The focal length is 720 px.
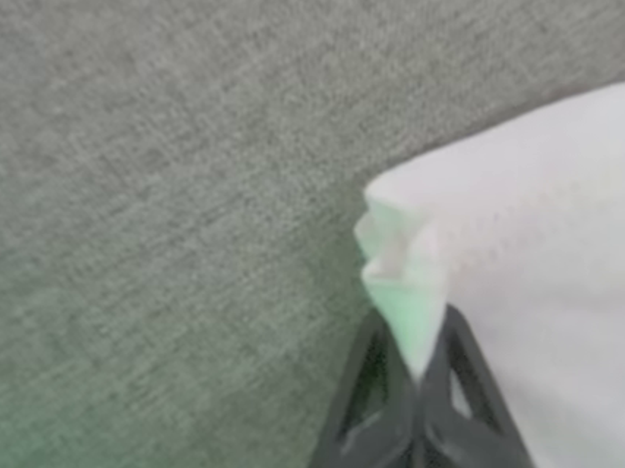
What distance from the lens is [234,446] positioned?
10.3 cm

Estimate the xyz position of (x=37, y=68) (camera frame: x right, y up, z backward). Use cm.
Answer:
(-4.0, 2.5, -11.3)

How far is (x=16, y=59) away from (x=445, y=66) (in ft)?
0.215

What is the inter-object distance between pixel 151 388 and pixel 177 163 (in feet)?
0.107

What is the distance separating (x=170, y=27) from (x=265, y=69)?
0.052 ft

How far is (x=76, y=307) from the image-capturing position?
105 millimetres

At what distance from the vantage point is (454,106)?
0.117m

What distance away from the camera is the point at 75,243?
0.351 ft

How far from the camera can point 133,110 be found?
4.41 inches

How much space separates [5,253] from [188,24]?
4.3 cm

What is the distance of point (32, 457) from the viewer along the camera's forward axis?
3.97 inches

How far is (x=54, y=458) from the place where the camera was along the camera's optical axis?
10.1cm

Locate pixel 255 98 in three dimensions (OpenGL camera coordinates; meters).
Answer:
(-0.009, 0.021, -0.114)

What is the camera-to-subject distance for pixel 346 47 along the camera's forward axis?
11.7cm

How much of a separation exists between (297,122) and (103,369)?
0.148ft

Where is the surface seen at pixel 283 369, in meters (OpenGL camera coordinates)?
(-0.004, -0.019, -0.105)

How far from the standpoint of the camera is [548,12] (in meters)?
0.123
